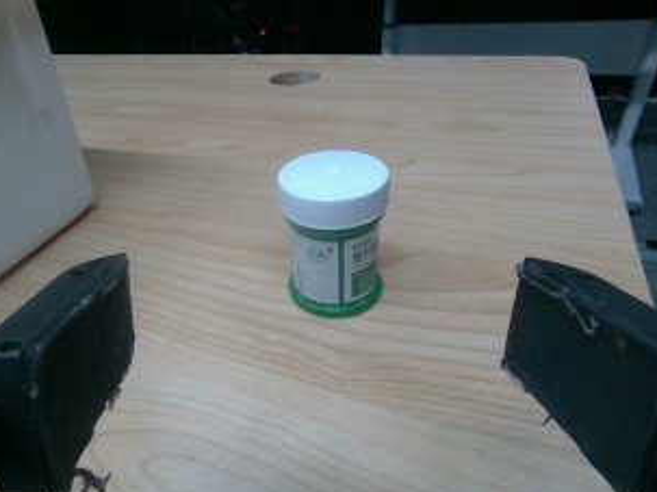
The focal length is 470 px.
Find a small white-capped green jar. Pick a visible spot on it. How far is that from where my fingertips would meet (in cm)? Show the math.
Where the fingertips would meet: at (309, 287), depth ≈ 11.2 cm
Small white-capped green jar: at (332, 178), depth ≈ 16.7 cm
Forward = object depth − fingertip depth = 16.7 − 11.2 = 5.5 cm
Right of the fingertips ≈ 1.2 cm
Down from the fingertips ≈ -3.5 cm
Straight-line distance = √(forward² + right² + down²) = √(5.5² + 1.2² + (-3.5)²) = 6.6 cm
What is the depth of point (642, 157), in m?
1.458
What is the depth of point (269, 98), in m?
0.416
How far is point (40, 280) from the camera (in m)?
0.228
